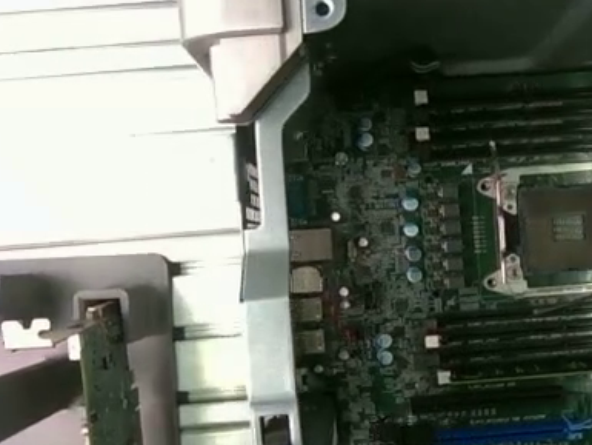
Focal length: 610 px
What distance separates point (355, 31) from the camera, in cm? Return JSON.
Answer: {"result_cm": 27.2}
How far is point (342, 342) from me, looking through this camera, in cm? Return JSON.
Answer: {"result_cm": 34.9}
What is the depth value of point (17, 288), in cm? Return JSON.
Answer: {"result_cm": 35.8}
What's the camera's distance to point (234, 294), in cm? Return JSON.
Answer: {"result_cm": 37.5}
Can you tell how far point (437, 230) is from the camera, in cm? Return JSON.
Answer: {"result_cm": 34.5}
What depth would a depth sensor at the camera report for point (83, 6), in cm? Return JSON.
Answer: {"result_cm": 39.1}
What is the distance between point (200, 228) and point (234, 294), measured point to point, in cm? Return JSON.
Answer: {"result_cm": 4.5}
